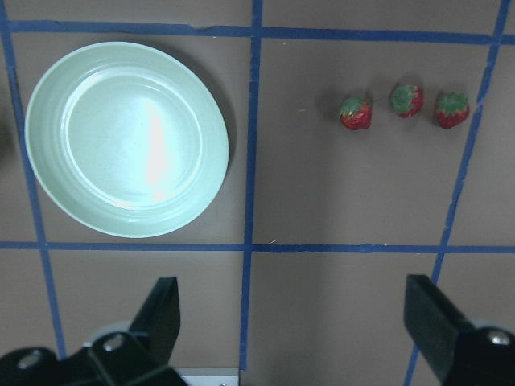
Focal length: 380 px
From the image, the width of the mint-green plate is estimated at 20 centimeters.
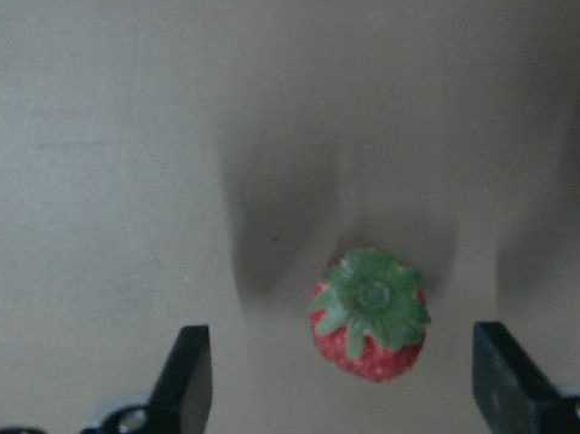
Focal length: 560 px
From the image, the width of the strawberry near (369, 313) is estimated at 3 centimeters.
